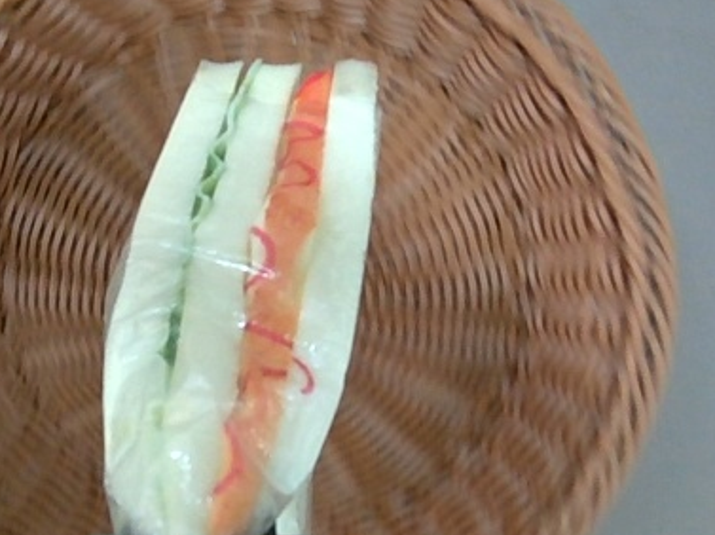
Query: Would you say the basket located at (509, 281) or point (272, 304) is farther from the camera?
A: the basket located at (509, 281) B: point (272, 304)
Result: A
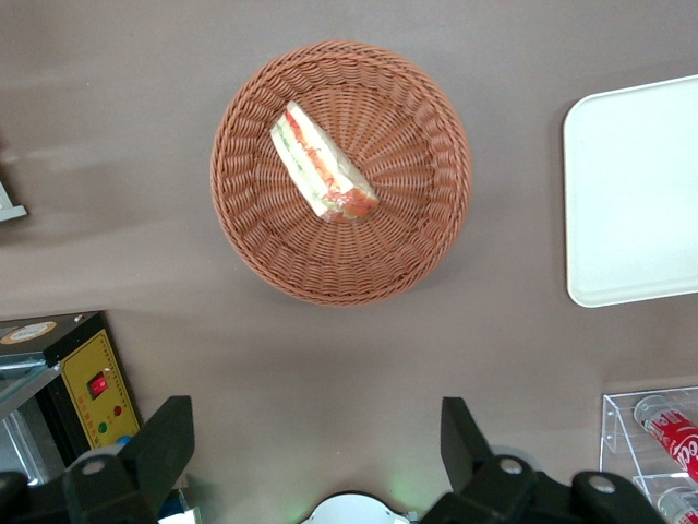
Query: Would you say the yellow panel located at (93, 388) or point (38, 388) is farther from the camera?
A: point (38, 388) B: the yellow panel located at (93, 388)
Result: B
